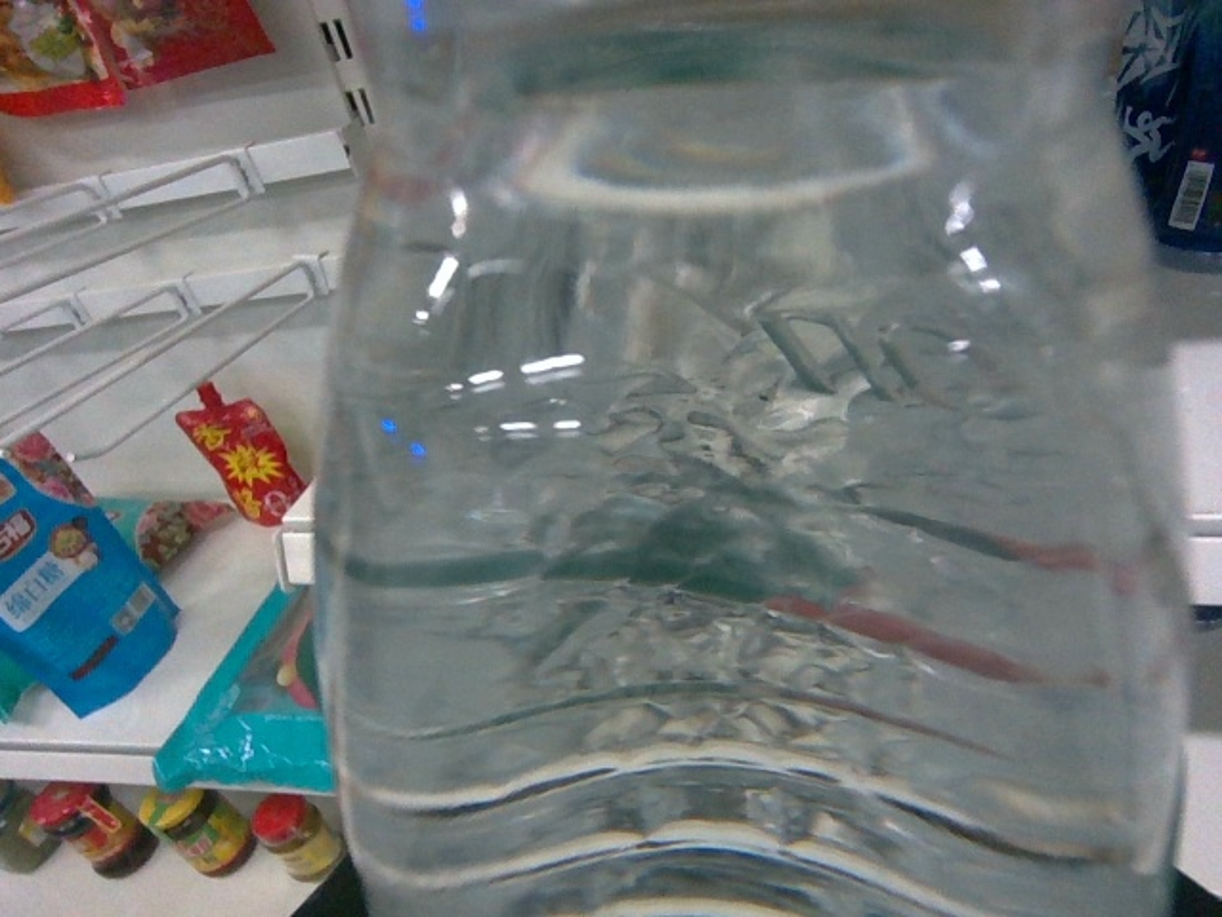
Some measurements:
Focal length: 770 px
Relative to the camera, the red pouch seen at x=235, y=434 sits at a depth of 79.4 cm.
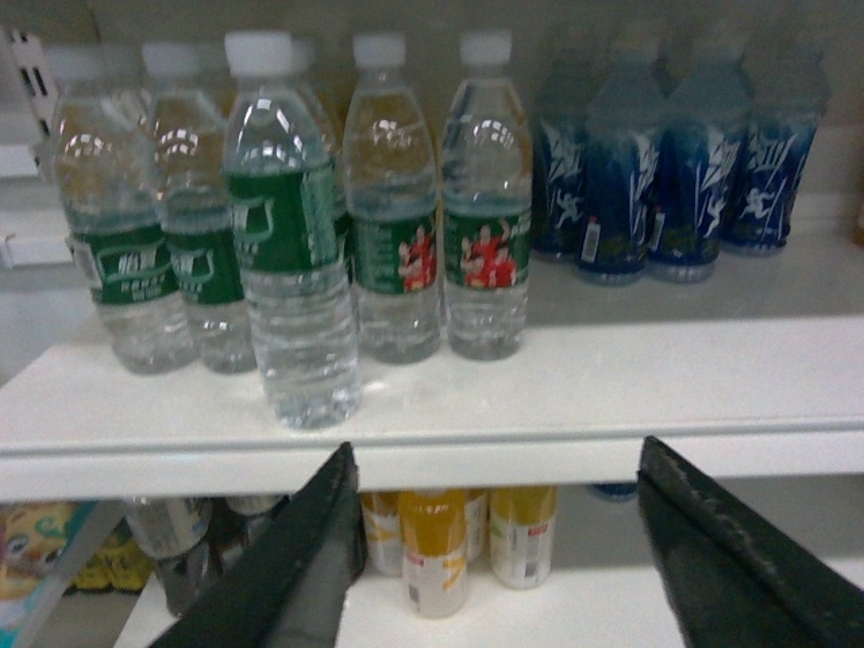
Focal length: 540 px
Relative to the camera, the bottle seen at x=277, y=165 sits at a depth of 26.9 cm.
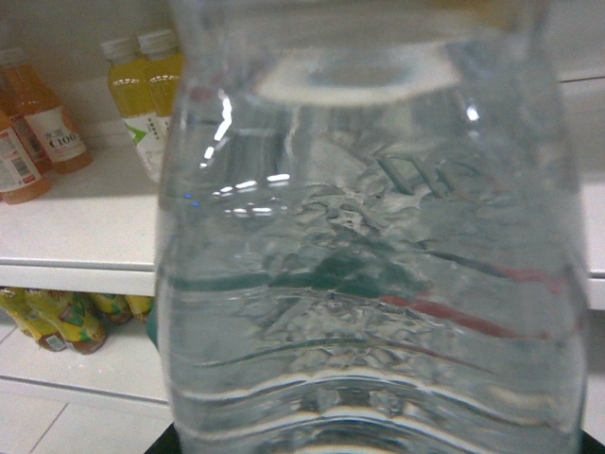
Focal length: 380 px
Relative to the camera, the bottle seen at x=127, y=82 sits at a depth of 45.7 cm.
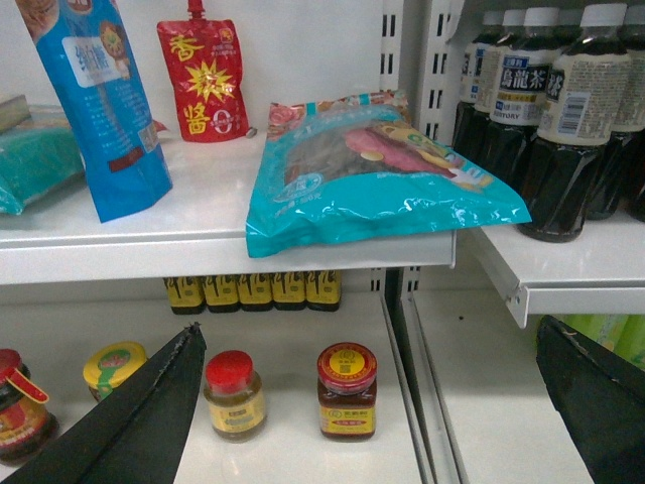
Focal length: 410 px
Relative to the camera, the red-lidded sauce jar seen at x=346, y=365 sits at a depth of 47.1 cm.
